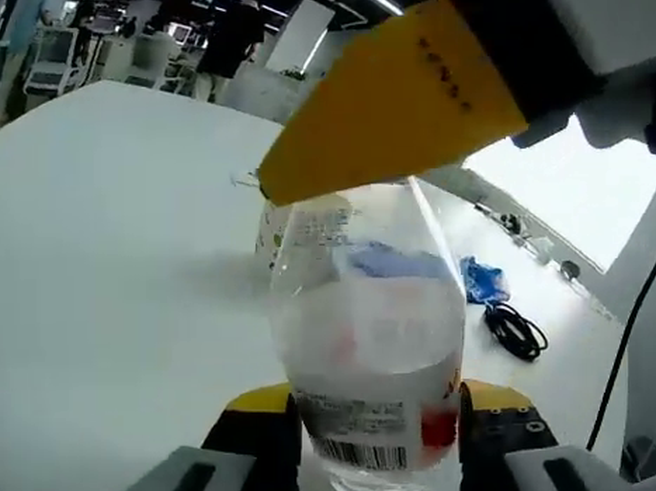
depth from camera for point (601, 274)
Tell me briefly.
4.8 feet from the camera.
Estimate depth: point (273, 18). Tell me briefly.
Roughly 14.5 feet.
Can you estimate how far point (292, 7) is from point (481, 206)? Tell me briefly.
Estimated: 17.8 feet.
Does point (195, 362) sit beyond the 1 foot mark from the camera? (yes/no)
no
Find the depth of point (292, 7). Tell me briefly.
Its depth is about 14.2 feet.
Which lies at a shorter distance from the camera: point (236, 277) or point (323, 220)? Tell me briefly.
Point (323, 220).
